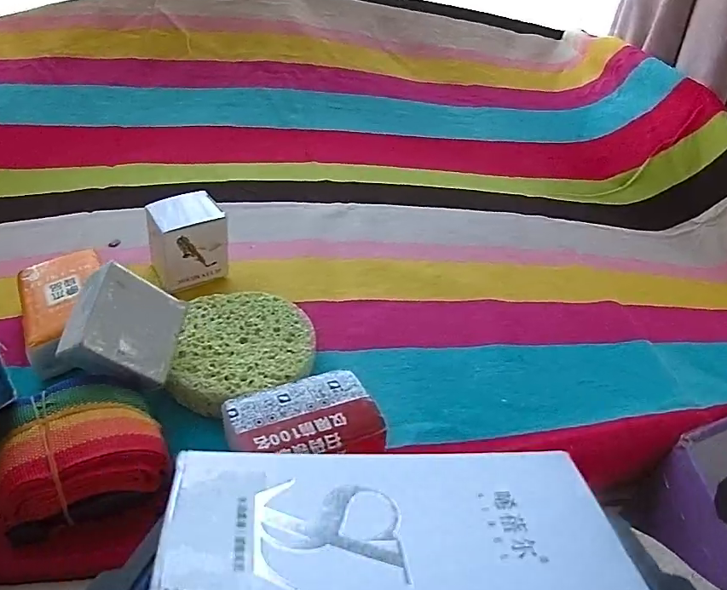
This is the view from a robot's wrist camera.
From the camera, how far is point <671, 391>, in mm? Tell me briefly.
Estimated at 285 mm.
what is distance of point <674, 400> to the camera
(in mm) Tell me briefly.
Its depth is about 277 mm.
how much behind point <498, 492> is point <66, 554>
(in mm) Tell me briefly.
My estimate is 65 mm.
